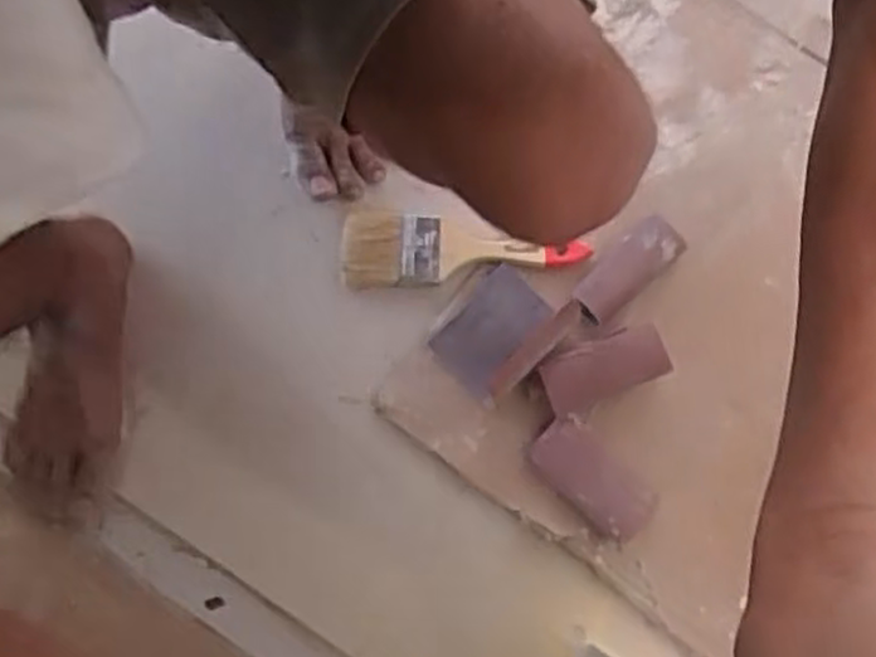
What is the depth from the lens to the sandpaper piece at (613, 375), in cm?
72.4
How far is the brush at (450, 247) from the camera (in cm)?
77.3
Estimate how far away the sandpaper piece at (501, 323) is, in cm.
74.3
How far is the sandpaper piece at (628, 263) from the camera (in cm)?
76.2
